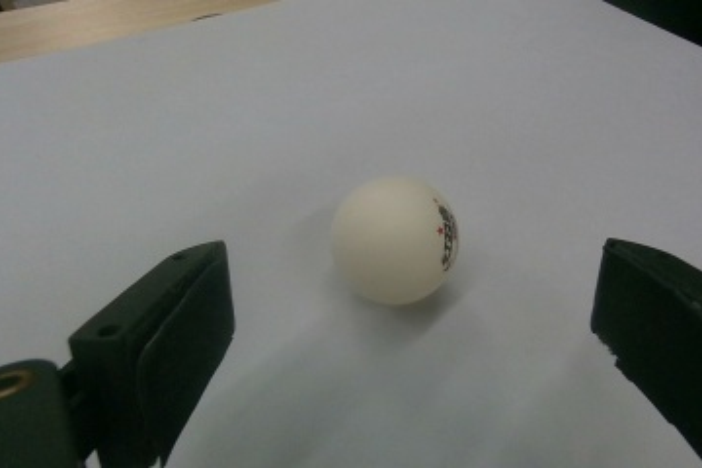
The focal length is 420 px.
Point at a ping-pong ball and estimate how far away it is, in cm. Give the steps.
Pixel: (396, 238)
Edges: (394, 176), (394, 305)
Apparent size = 305 - 176 = 129 px
True size ≈ 3.8 cm
Depth = focal length * true size / apparent size = 420 * 3.8 / 129 = 12.4 cm
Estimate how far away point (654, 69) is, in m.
0.26
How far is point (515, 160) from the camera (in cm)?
19.4
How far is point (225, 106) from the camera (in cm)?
19.6
